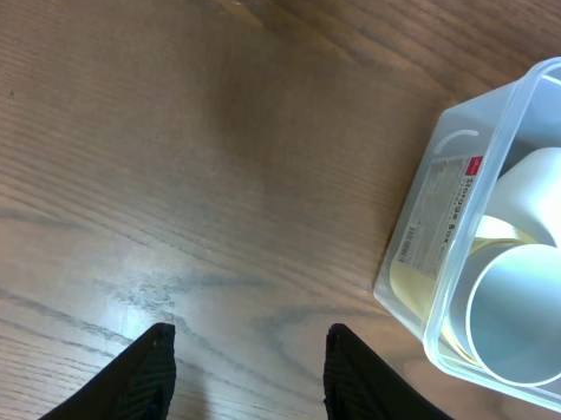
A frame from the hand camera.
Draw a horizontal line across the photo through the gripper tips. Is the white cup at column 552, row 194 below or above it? above
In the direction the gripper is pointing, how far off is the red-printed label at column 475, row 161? roughly 13.7 cm
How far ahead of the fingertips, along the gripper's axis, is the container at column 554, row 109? roughly 16.6 cm
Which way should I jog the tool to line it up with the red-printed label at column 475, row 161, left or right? right
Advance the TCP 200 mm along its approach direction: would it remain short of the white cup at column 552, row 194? no
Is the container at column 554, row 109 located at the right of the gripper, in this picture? yes
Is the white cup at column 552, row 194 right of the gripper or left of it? right
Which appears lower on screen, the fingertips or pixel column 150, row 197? the fingertips
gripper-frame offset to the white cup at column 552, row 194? right by 19.3 cm, down by 2.2 cm, forward by 14.7 cm
